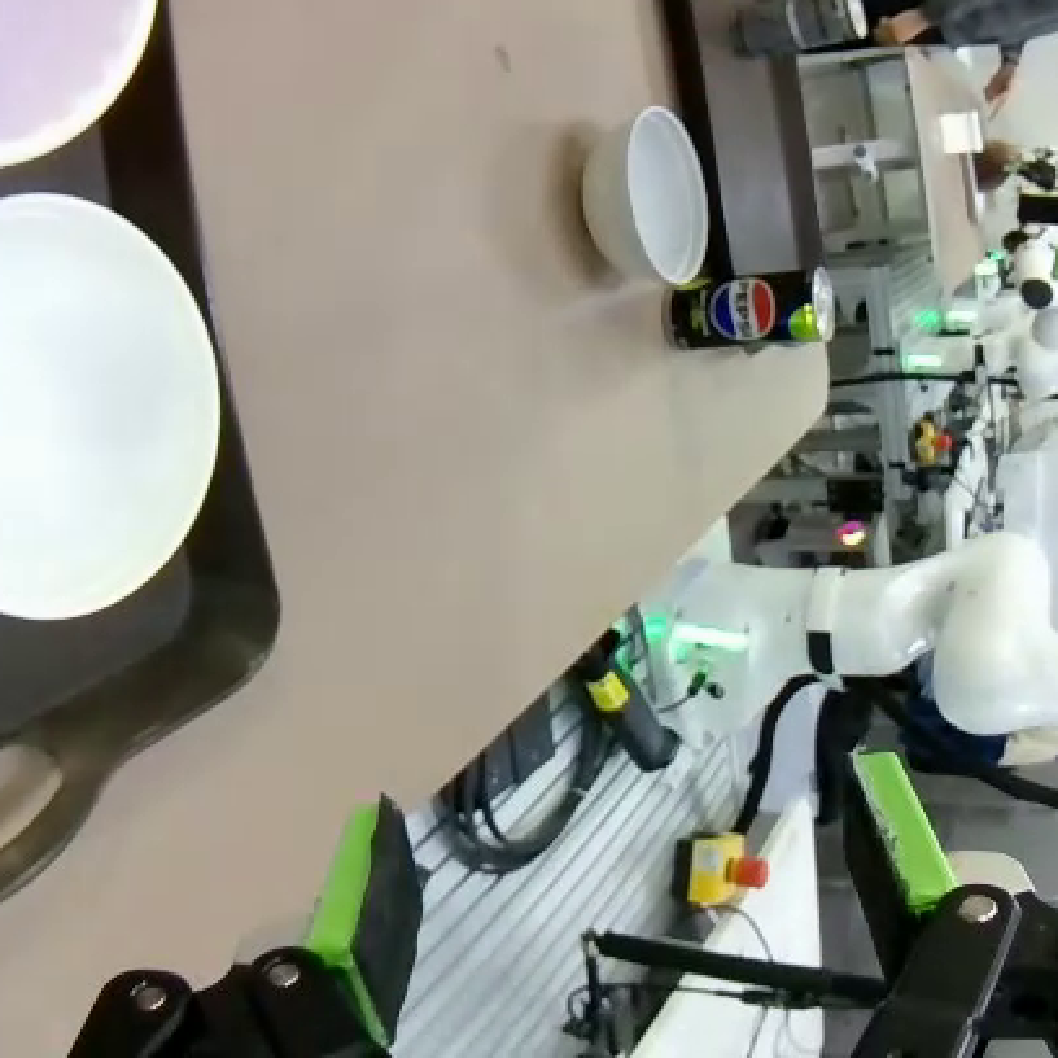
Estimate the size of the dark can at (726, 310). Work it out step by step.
True span: about 12.3 cm
Edge pixels: (666, 314), (834, 303)
Span in the image = sqrt((834 - 666)^2 + (314 - 303)^2) = 168 px
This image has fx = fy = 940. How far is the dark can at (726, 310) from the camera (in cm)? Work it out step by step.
Distance from the camera = focal length * true span / span in the image = 940 * 12.3 / 168 = 68.8 cm
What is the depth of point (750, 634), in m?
0.959
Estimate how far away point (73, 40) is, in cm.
18.5
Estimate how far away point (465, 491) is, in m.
0.471
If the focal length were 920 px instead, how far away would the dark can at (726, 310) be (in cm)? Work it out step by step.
Distance from the camera = focal length * true span / span in the image = 920 * 12.3 / 168 = 67.4 cm
